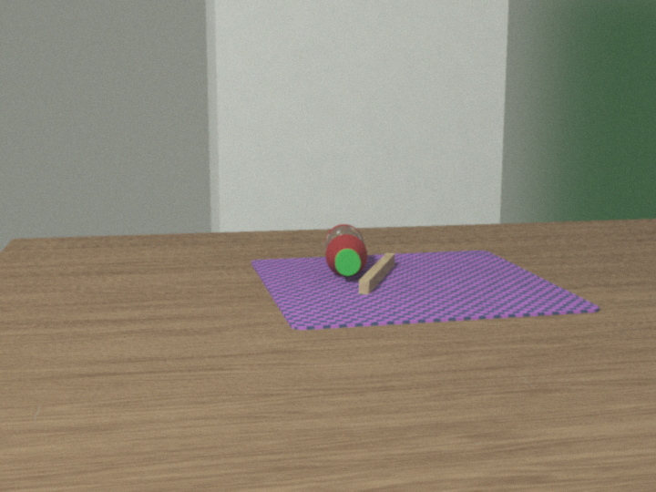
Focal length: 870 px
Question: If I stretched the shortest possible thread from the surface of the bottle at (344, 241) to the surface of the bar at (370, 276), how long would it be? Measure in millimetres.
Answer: 10 millimetres

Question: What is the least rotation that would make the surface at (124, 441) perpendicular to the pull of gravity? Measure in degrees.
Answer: 0 deg

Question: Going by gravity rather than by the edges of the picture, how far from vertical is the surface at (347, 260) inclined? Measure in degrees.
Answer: 0 deg

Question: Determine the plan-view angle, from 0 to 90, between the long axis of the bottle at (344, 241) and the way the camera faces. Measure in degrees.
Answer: 1 deg

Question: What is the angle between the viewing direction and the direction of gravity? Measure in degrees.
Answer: 79 deg

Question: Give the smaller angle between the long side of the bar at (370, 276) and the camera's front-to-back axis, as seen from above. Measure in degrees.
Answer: 15 deg

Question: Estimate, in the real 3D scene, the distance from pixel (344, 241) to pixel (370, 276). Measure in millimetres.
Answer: 69 millimetres

